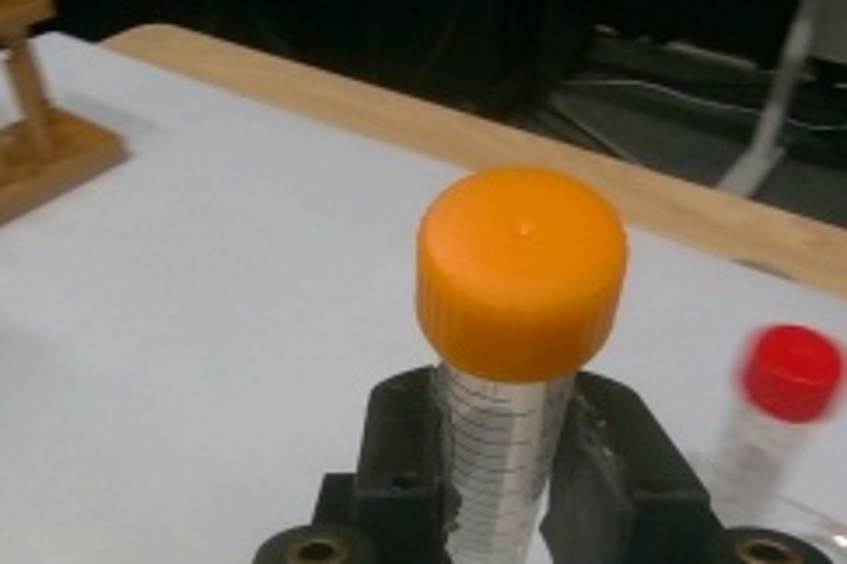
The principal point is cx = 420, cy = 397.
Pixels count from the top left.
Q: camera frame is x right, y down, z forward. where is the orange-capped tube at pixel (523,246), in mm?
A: (8, -12, 59)
